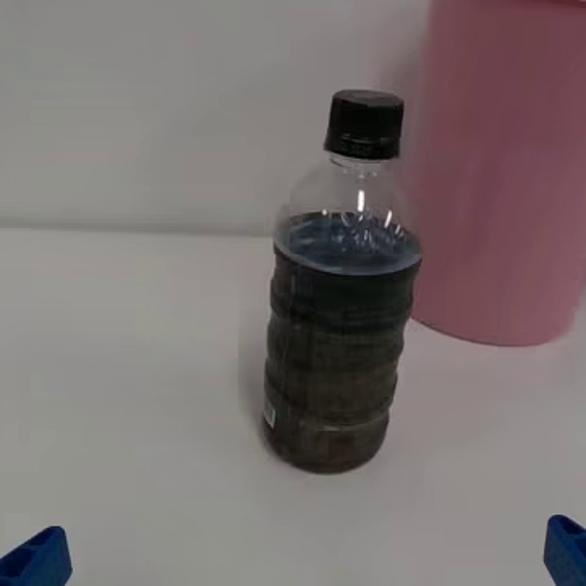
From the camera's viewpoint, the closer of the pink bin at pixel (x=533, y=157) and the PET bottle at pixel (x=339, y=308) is the PET bottle.
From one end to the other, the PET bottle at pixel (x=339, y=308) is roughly 7.2in.
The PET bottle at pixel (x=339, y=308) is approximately 2.5in in width.
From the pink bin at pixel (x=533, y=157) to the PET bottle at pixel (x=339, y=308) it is 7.5in.
